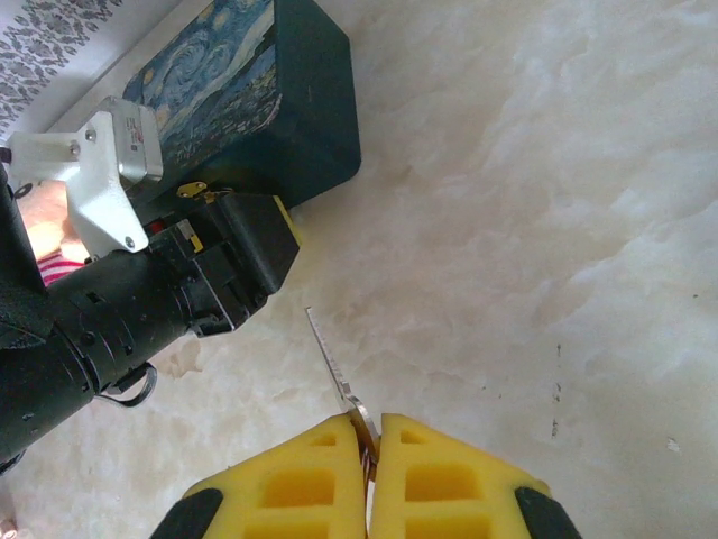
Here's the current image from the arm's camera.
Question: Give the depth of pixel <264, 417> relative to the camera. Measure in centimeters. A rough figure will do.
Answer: about 28 centimeters

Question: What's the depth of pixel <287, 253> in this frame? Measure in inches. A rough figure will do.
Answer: about 10 inches

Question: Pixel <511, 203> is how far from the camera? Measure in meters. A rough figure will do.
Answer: about 0.22 meters

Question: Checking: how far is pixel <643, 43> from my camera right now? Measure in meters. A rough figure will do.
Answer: about 0.20 meters

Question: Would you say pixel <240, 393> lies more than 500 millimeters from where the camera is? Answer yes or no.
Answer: no

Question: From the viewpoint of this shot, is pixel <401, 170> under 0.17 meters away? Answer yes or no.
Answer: no

